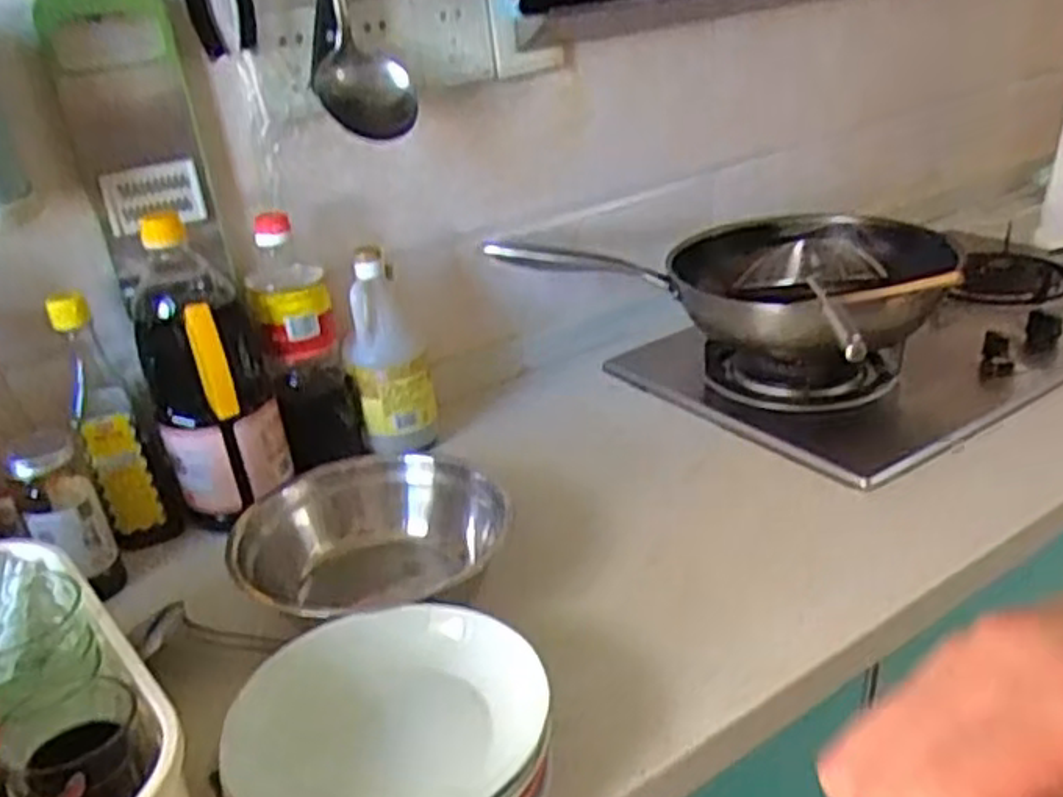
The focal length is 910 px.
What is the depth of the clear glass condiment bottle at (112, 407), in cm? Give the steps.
Endpoints: (58, 293), (156, 544)
True size ≈ 24.5 cm
Size in pixels = √((156 - 58)² + (544 - 293)²) = 269 px
Depth = focal length · true size / size in pixels = 910 · 24.5 / 269 = 82.9 cm
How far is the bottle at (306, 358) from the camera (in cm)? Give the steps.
Endpoints: (265, 212), (334, 462)
True size ≈ 25.6 cm
Size in pixels = √((334 - 265)² + (462 - 212)²) = 259 px
Depth = focal length · true size / size in pixels = 910 · 25.6 / 259 = 89.9 cm
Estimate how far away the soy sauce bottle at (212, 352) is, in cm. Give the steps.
Endpoints: (150, 213), (238, 519)
True size ≈ 29.1 cm
Size in pixels = √((238 - 150)² + (519 - 213)²) = 318 px
Depth = focal length · true size / size in pixels = 910 · 29.1 / 318 = 83.3 cm
